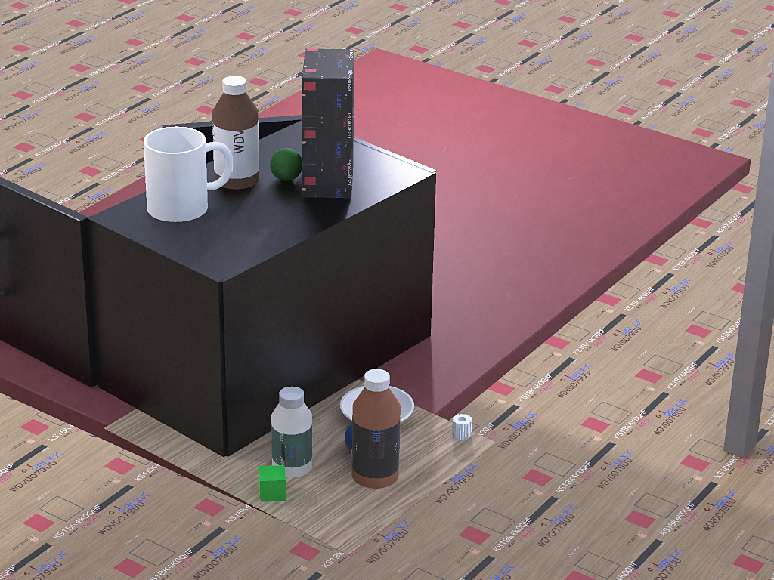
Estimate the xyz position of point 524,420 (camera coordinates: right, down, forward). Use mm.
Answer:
(278, 263, 3955)

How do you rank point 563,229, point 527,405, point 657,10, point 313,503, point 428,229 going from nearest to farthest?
point 313,503 → point 428,229 → point 563,229 → point 527,405 → point 657,10

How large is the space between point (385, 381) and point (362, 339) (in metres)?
0.249

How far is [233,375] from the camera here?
94.34 inches

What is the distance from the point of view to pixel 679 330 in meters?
4.265

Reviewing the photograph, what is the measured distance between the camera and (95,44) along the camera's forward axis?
5.547 metres

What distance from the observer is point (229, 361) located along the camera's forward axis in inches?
93.68

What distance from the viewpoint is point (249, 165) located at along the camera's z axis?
251.2 centimetres

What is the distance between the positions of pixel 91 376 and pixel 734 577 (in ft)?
4.794

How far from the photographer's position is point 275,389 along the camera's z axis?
2.471 metres

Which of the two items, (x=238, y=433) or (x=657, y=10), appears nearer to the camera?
(x=238, y=433)

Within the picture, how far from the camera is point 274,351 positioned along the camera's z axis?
244.2cm

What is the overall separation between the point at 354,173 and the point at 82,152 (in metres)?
2.511

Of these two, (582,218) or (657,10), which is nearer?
(582,218)

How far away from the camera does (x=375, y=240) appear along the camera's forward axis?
8.275ft

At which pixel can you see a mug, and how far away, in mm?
(180,173), 2411 mm

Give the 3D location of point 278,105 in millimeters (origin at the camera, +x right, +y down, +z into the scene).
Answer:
(-185, -315, 3337)

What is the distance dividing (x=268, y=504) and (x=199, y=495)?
4.529 ft
